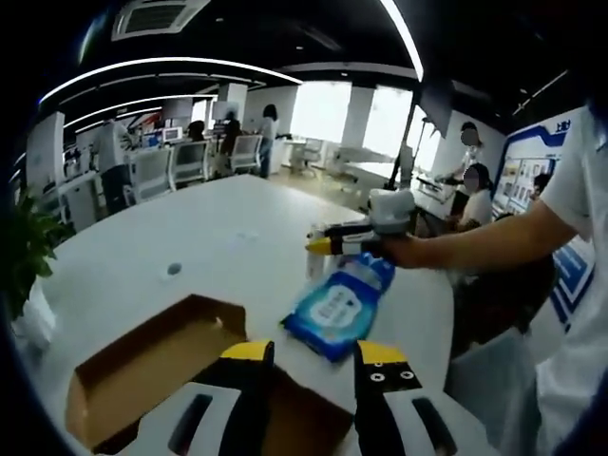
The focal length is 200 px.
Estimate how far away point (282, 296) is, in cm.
39.5
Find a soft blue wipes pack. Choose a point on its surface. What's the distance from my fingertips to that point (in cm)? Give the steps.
Where the fingertips would meet: at (310, 327), depth ≈ 12.4 cm
Soft blue wipes pack: at (332, 315), depth ≈ 32.8 cm
Forward = object depth − fingertip depth = 32.8 − 12.4 = 20.4 cm
Right of the fingertips ≈ 3.4 cm
Down from the fingertips ≈ 6.2 cm
Total distance = √(forward² + right² + down²) = √(20.4² + 3.4² + 6.2²) = 21.6 cm
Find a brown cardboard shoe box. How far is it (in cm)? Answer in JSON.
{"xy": [165, 349], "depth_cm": 23.0}
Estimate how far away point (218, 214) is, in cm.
64.7
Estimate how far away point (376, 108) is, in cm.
350.8
